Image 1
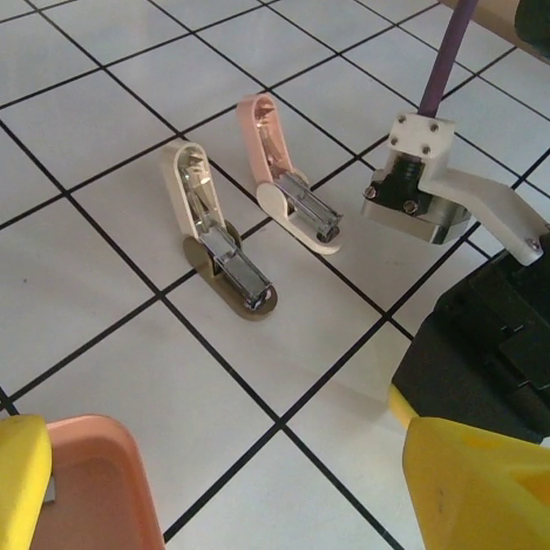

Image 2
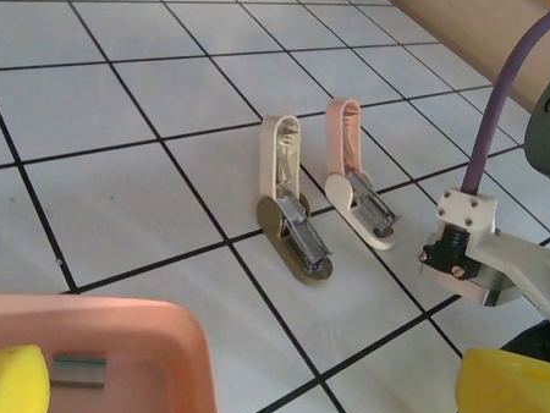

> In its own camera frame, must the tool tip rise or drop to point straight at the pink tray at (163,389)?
down
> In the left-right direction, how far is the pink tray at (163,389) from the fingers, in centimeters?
4.2 left
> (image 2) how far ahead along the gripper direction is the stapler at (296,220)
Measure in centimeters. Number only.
20.7
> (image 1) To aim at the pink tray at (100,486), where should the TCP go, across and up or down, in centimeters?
5.8 left, 11.4 down
